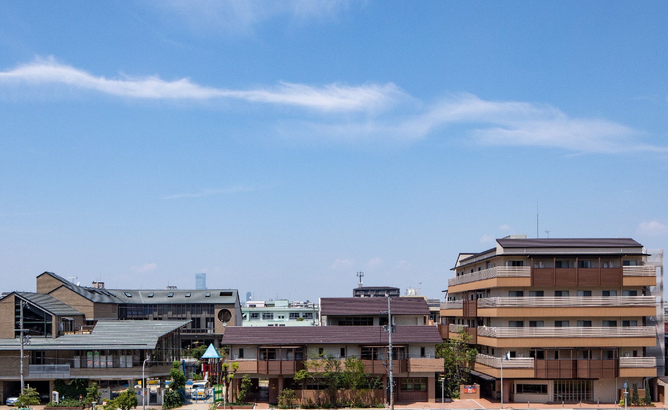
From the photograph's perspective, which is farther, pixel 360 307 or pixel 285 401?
pixel 360 307

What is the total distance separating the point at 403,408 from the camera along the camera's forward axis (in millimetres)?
62109

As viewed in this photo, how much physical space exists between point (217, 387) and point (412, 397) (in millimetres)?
20169

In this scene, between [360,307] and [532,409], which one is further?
[360,307]

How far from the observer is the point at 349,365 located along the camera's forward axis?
2490 inches

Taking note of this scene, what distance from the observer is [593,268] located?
65.6m

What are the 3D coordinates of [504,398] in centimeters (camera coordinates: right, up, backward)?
(1719, -1959, -6588)

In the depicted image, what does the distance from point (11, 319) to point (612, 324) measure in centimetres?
6409

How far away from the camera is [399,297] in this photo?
249 ft

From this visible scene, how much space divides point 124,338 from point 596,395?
49.6m

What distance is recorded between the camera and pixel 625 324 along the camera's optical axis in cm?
6618

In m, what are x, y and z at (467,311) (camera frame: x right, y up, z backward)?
(15.56, -12.46, -75.66)

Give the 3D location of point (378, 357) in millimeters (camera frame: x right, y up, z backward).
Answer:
(4429, -15333, -65164)

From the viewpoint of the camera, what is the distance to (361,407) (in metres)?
63.0

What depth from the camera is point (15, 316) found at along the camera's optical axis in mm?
70179

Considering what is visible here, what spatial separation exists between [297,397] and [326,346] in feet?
19.3

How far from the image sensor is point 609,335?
65.1 metres

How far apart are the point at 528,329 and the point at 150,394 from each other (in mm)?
38847

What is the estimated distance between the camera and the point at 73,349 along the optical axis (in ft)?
221

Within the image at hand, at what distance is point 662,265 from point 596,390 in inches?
614
